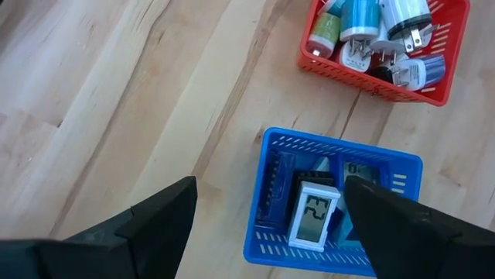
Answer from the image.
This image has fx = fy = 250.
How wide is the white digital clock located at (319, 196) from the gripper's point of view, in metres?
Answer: Approximately 0.035 metres
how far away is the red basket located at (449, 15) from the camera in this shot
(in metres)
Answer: Approximately 0.255 metres
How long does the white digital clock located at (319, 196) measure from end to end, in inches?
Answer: Approximately 2.5 inches
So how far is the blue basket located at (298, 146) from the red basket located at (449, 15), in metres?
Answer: Approximately 0.207 metres
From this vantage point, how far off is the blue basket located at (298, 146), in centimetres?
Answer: Approximately 25.4 centimetres
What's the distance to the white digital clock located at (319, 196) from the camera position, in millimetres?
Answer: Approximately 229 millimetres
